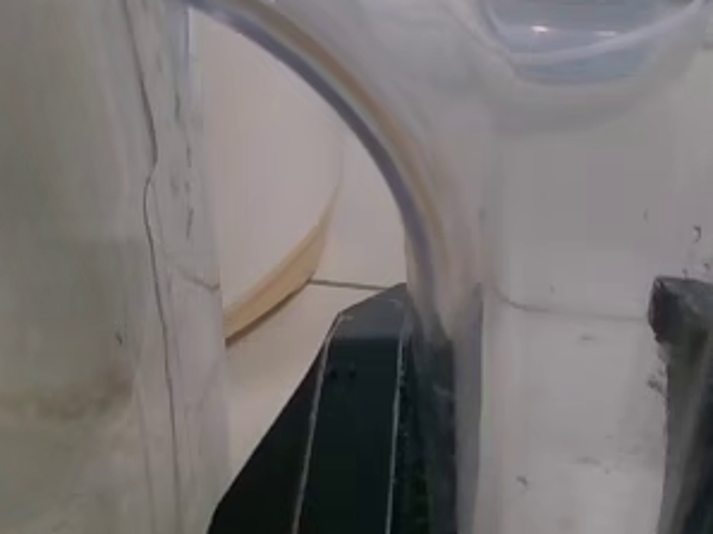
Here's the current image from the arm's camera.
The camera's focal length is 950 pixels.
- pixel <326, 487> z-depth: 6 cm.
- distance from camera to pixel <281, 441>: 7 cm.
- deeper of pixel <276, 259> and pixel <326, 389>: Pixel <276, 259>.
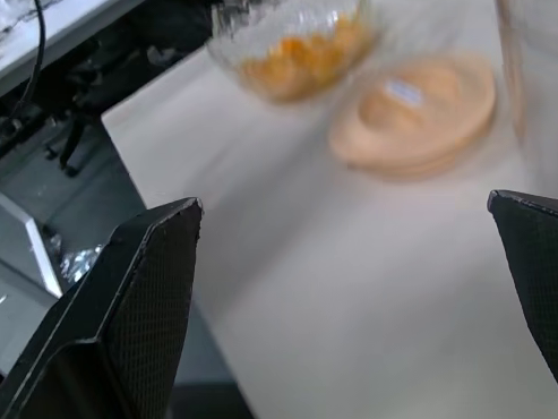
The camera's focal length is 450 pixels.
- pixel <461, 163> z-depth: 31 cm.
- distance from camera to pixel <457, 128>: 31 cm.
- deeper of pixel <471, 46> and pixel <297, 384>: Pixel <471, 46>.
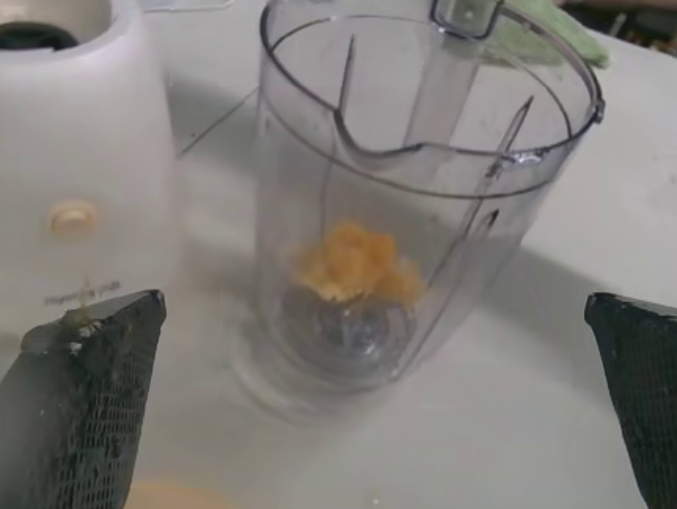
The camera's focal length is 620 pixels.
- pixel <74, 399> z-depth: 6 cm.
- distance from camera to pixel <25, 187>: 25 cm.
- deeper of pixel <340, 503> and pixel <464, 203>: Pixel <340, 503>.
